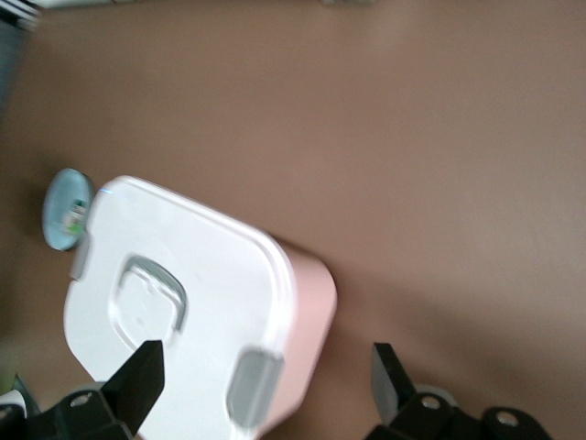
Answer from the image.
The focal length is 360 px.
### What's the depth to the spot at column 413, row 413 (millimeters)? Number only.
100

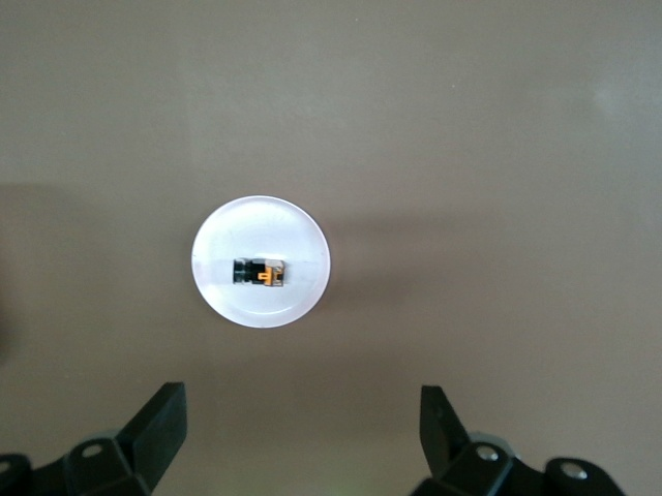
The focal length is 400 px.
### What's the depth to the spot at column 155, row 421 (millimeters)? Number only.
123

